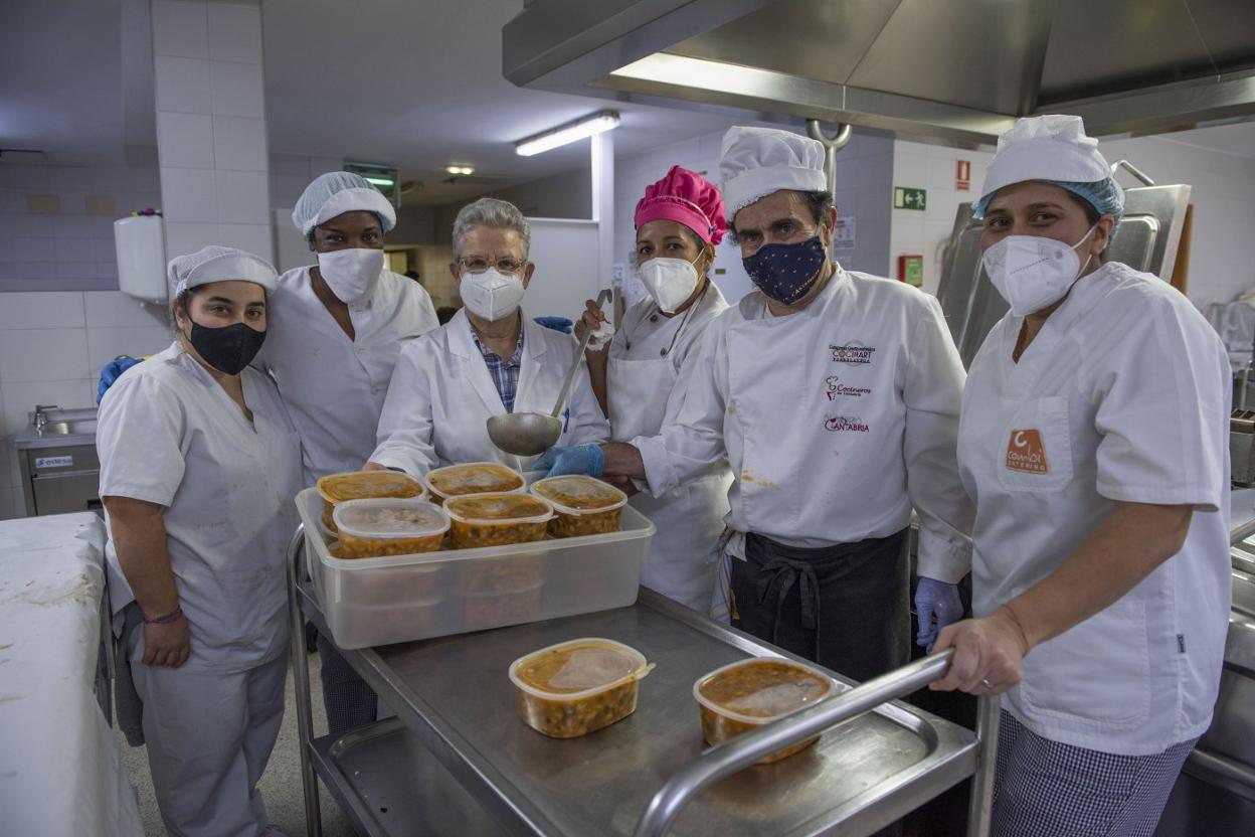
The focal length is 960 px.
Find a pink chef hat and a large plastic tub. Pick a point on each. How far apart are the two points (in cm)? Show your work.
Pink chef hat: at (684, 203), depth ≈ 227.9 cm
Large plastic tub: at (472, 581), depth ≈ 153.2 cm
Difference in the image plane ≈ 85.5 cm
Depth difference = 227.9 - 153.2 = 74.7 cm
Distance = √(difference in the image plane² + depth difference²) = √(85.5² + 74.7²) = 113.5 cm
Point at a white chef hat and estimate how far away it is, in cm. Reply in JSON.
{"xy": [1047, 155], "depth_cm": 146.7}
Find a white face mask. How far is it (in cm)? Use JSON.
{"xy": [1033, 270], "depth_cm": 149.0}
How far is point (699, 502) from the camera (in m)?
2.287
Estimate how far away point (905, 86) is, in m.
1.919
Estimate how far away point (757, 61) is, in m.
1.752
